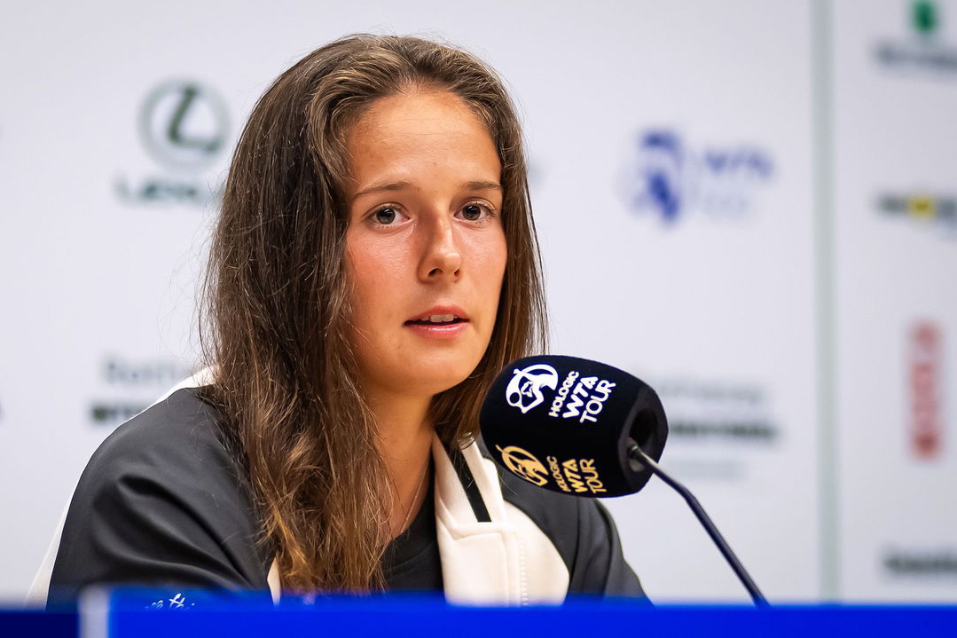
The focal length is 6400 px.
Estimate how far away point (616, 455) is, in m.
3.596
